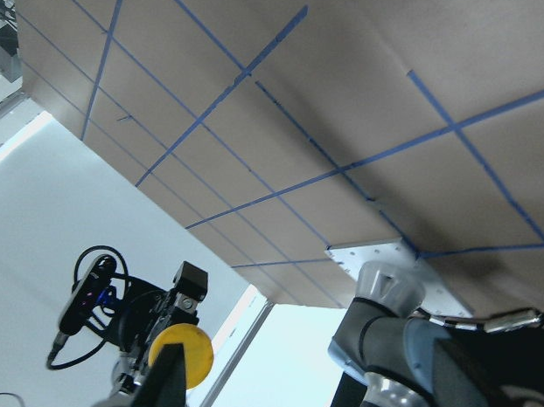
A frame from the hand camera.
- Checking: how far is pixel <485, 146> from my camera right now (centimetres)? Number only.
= 52.5
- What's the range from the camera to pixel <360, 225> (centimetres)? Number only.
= 84.1
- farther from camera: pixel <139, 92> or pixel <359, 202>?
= pixel <139, 92>
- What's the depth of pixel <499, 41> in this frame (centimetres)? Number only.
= 41.8
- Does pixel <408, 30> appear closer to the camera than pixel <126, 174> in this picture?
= Yes
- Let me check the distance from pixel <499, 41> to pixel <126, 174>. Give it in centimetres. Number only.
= 125.9
